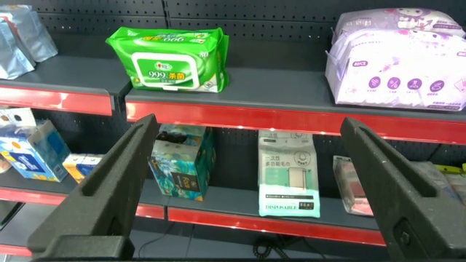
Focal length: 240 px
Prompt: If one person said the green wipes pack is left of the pink packs and another said the pink packs is left of the green wipes pack, which claim would be right, the first claim or the second claim?
A) the first claim B) the second claim
Response: A) the first claim

Prompt: Would light from a torch held at the green wipes pack have to travel left or right across the picture to reach the pink packs?
A) left B) right
Response: B) right

